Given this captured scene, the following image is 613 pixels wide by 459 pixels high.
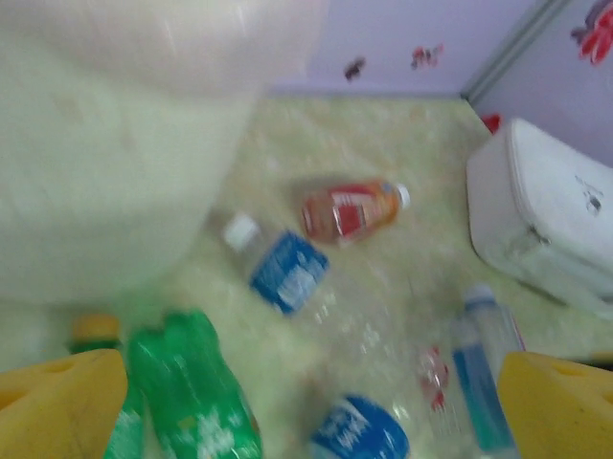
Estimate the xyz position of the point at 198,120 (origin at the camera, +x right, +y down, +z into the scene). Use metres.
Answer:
(-0.045, -0.045, 0.155)

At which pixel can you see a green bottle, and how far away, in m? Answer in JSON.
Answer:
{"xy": [195, 403], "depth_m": 0.233}

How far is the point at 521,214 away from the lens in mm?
431

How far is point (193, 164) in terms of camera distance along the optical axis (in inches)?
7.35

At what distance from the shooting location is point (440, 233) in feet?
1.603

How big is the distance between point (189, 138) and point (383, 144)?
425 mm

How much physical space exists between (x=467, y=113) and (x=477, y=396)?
20.91 inches

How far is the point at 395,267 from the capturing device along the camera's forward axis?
0.430 metres

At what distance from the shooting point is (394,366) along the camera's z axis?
0.362 meters

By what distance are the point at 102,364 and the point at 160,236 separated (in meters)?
0.160

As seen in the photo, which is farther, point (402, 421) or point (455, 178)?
point (455, 178)

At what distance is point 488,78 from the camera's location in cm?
72.0

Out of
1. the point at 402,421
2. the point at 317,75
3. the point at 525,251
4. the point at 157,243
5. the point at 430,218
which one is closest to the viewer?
the point at 157,243

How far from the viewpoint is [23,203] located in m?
0.147

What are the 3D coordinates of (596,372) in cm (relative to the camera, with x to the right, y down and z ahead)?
(5.7, 2.8, 7.4)

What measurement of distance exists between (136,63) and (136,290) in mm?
240

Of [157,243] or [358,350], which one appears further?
[358,350]

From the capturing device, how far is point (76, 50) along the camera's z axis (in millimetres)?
98
